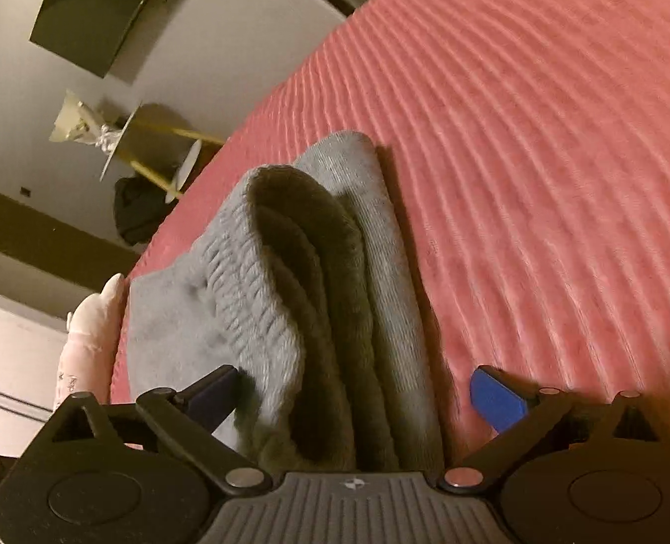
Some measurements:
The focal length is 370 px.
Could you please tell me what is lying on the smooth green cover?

The cover is actually reddish-pink and ribbed, and a folded grey cloth is lying on it.

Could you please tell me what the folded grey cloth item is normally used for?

It looks like a towel, which is normally used for drying things.

quick q: the bedspread at (574, 143) farther from cam than the gold side table at (161, 148)? Reply YES or NO.

NO.

I need to know: is the point at (501, 78) nearer the camera than the point at (50, 178) is? Reply YES or NO.

YES.

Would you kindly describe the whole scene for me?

A folded grey cloth lies on a reddish-pink ribbed cover, with a dark gripper along the bottom of the view. In the background there is a small table with gold-coloured legs holding what looks like a wrapped bouquet, with a dark bag-like item nearby. The view is tilted, and a pale pink object sits at the left edge.

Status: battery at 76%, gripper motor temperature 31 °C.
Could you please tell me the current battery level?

76%

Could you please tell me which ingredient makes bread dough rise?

Yeast

